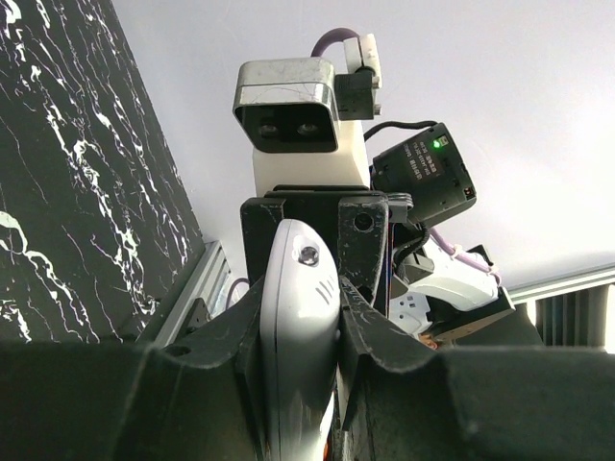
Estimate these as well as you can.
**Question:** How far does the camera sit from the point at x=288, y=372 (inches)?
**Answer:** 3.6 in

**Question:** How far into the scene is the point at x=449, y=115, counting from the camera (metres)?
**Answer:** 0.700 m

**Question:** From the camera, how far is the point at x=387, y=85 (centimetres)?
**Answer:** 68.0 cm

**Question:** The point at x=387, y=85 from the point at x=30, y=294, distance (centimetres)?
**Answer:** 61.9 cm

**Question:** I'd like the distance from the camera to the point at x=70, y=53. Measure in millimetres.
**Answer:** 424 mm

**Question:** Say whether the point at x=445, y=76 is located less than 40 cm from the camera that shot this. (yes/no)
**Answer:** no

